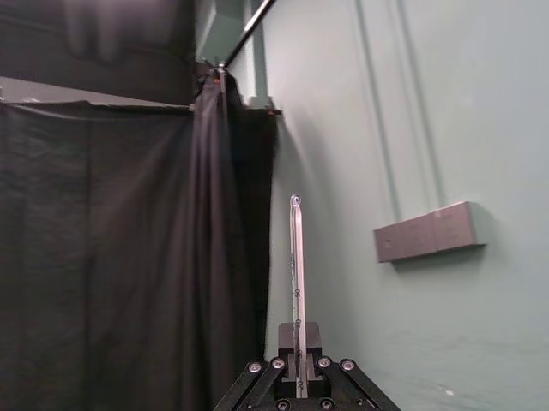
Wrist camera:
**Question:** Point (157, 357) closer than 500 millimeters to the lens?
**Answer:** no

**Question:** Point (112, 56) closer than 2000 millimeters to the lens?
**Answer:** no

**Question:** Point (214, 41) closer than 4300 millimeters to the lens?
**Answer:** yes

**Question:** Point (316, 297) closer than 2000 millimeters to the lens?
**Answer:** yes

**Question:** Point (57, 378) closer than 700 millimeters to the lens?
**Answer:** no

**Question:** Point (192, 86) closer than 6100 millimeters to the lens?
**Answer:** yes

